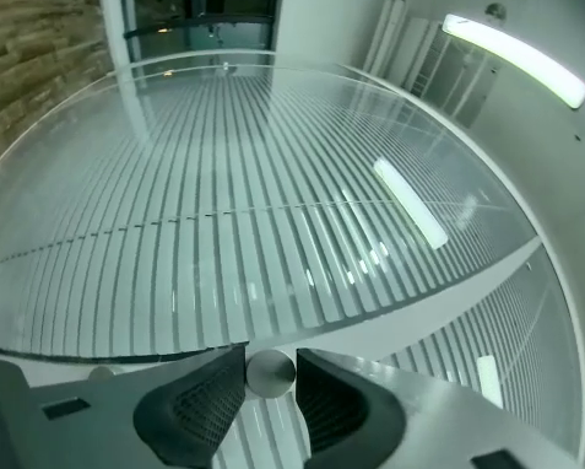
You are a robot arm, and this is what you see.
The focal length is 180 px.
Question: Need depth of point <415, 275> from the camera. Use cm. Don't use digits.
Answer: twenty centimetres

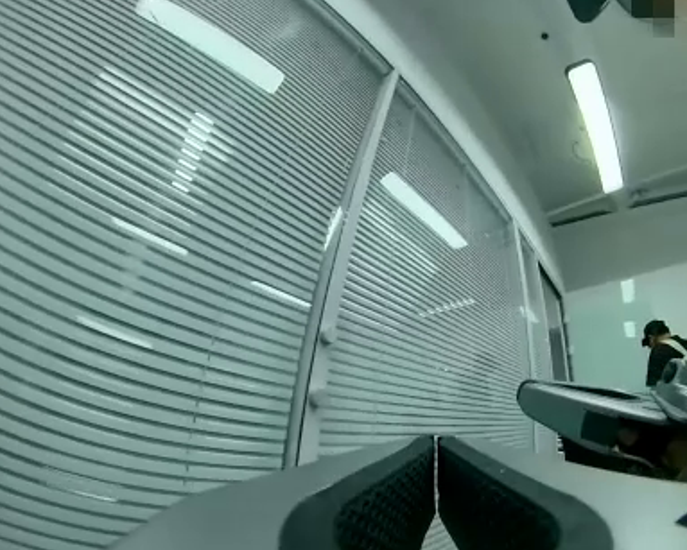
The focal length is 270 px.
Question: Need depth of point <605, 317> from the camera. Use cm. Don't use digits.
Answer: one hundred seventy-six centimetres

